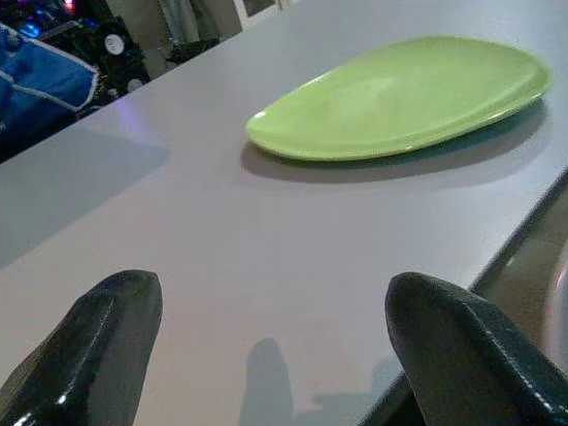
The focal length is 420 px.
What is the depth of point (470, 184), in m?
0.234
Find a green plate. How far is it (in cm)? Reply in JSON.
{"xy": [405, 93], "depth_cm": 34.8}
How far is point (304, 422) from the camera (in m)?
0.158
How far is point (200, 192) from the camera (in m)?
0.341
